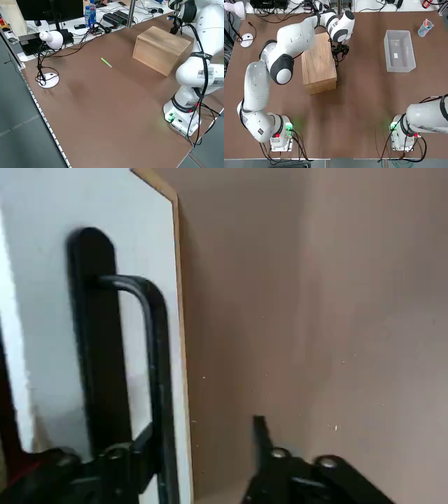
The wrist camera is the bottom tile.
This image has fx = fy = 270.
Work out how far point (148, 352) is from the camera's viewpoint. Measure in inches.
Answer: 4.3 in
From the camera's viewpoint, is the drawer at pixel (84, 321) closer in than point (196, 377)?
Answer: Yes
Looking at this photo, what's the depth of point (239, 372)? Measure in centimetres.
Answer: 26.9 cm
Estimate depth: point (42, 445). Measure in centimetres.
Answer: 9.7 cm
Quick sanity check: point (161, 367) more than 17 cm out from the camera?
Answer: No
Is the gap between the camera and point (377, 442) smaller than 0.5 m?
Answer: Yes
